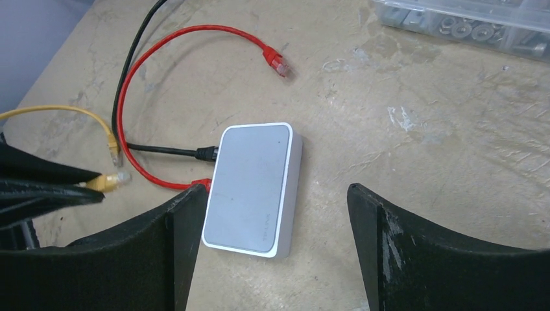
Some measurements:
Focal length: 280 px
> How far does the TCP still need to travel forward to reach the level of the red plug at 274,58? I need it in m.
0.169
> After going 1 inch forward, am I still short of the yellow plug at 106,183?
yep
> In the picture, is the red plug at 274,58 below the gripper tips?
nope
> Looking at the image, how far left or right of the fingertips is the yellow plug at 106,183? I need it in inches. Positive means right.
-5.4
